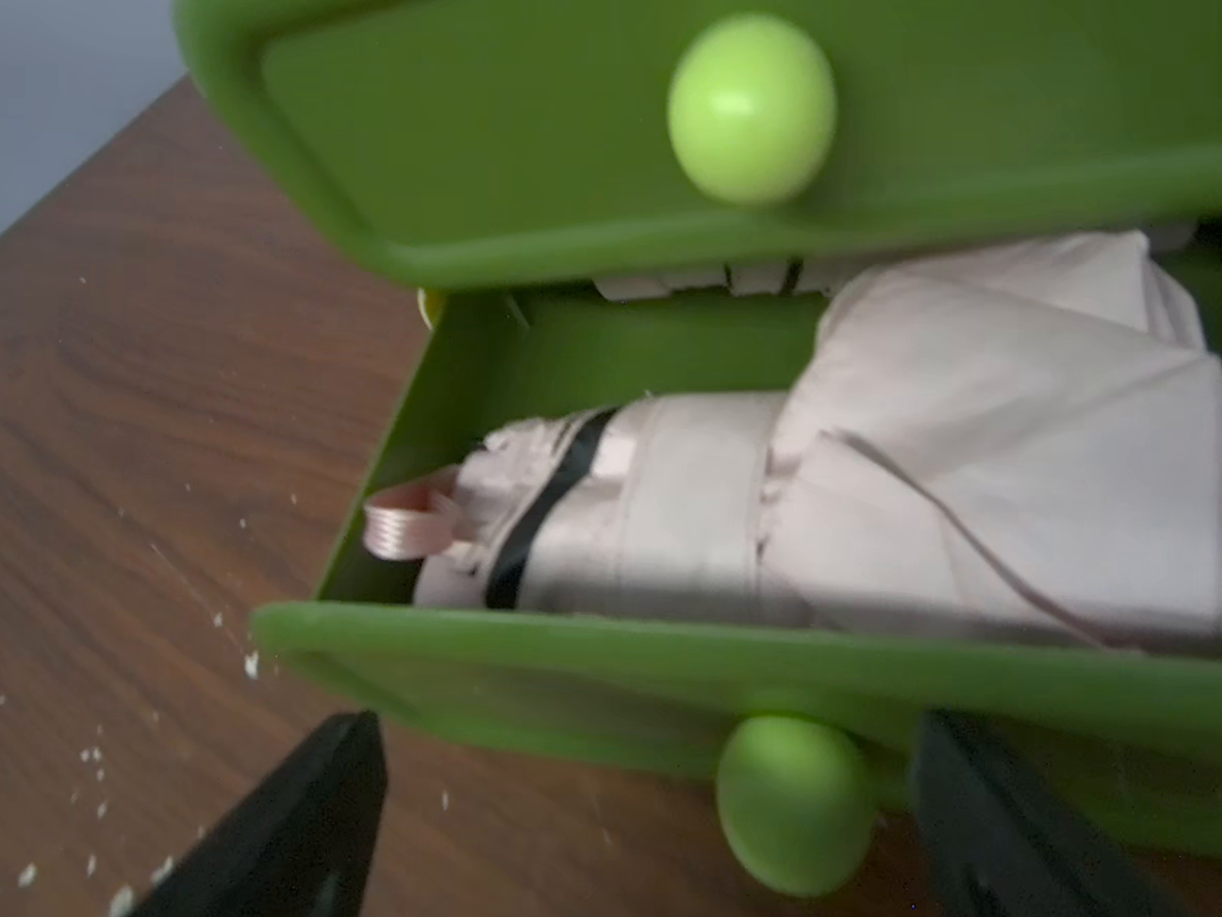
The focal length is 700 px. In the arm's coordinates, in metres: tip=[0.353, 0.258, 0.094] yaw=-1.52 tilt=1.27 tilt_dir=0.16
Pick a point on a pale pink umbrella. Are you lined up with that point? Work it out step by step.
Pale pink umbrella: pixel (939, 489)
Spot straight below the gripper: (717, 871)
Gap right in the image ~ 0.052 m
Gap up in the image ~ 0.030 m
Image right, in the arm's axes = (cos(yaw), sin(yaw)) = (cos(-1.52), sin(-1.52)) = (0.051, -0.999)
Image up, in the arm's axes = (-sin(yaw), cos(yaw)) = (0.999, 0.051)
Move = gap right * image right + gap up * image up = 0.052 * (0.051, -0.999) + 0.030 * (0.999, 0.051) = (0.033, -0.050) m
Target = tip + move = (0.353, 0.258) + (0.033, -0.050) = (0.386, 0.208) m
Distance to move = sqrt(0.033**2 + (-0.050)**2) = 0.060 m
Lined up (within 0.02 m)? 0.060 >= 0.02, so no
